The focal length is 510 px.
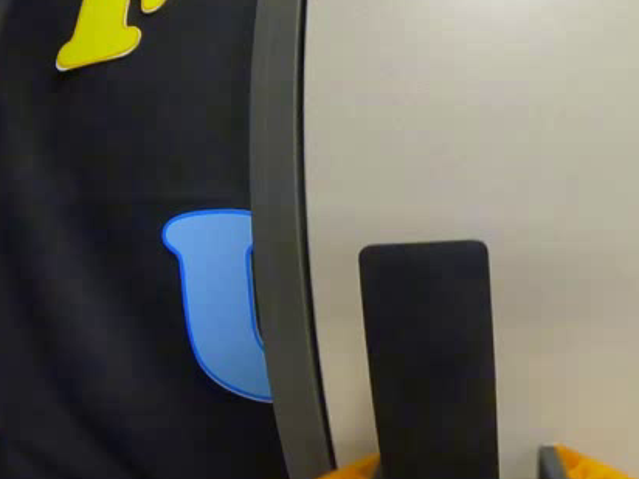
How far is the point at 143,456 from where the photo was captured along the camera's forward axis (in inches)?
28.64

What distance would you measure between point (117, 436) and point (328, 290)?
2.515 feet

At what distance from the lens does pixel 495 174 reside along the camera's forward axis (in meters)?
0.138

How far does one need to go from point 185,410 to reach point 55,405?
0.927 ft

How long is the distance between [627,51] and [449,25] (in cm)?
5.9

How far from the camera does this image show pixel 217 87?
0.681m

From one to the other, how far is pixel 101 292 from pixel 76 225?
121mm

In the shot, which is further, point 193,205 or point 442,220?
point 193,205

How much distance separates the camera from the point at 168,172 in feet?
2.289

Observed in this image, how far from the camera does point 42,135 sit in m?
0.747

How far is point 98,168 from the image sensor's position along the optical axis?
0.722m

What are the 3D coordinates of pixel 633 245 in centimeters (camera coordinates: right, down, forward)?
(9.3, 0.2, 13.1)

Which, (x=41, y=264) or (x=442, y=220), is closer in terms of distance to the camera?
(x=442, y=220)

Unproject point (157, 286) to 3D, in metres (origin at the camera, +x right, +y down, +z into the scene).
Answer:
(-0.237, 0.074, 0.706)

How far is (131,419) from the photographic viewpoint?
72.7cm

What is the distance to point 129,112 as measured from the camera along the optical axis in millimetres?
709

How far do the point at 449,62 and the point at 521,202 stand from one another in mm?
53

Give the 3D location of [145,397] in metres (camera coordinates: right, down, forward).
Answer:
(-0.283, 0.268, 0.719)

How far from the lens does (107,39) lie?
71.3cm

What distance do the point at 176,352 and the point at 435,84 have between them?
660 mm
